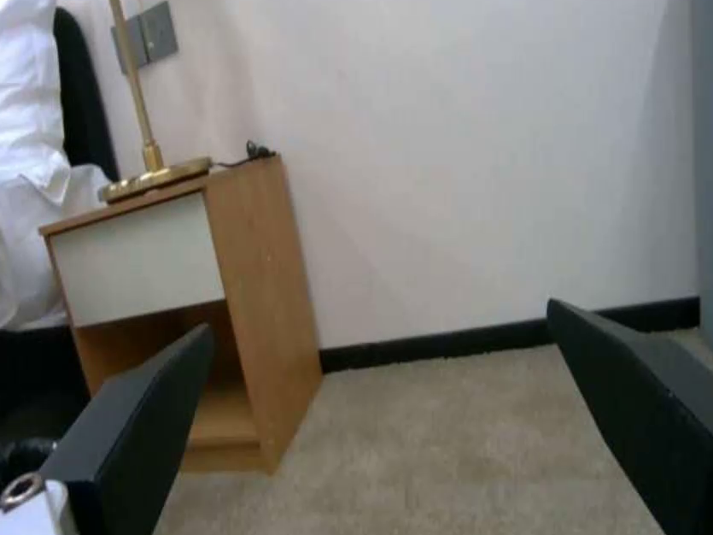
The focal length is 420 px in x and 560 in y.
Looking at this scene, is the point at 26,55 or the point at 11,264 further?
the point at 26,55

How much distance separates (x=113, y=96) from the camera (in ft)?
3.563

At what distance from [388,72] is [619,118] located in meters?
0.453

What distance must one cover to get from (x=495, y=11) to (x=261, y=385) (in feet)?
2.314

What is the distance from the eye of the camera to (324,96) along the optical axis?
0.949 meters

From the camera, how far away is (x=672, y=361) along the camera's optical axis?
0.092m

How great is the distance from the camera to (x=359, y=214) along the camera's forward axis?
985 millimetres

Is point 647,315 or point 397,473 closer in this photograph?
point 397,473

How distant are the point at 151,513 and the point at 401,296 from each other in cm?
92.4

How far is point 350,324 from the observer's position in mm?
1050

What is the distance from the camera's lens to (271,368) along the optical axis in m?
0.837

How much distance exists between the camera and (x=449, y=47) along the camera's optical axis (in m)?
0.862

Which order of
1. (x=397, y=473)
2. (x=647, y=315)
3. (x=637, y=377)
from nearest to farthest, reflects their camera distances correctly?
1. (x=637, y=377)
2. (x=397, y=473)
3. (x=647, y=315)

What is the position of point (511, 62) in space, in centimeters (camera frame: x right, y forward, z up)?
(30.4, 83.8, 30.2)

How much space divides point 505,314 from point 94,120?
3.557 feet

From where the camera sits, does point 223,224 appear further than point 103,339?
No

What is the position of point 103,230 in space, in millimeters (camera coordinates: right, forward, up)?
(-464, 761, 51)

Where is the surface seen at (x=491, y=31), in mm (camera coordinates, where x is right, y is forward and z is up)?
(264, 836, 348)

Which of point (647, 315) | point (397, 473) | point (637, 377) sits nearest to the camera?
point (637, 377)

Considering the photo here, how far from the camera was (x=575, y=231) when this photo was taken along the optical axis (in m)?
0.875

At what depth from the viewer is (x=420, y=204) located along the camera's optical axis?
945 mm

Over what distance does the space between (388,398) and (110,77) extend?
930 millimetres

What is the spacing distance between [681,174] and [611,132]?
139 millimetres
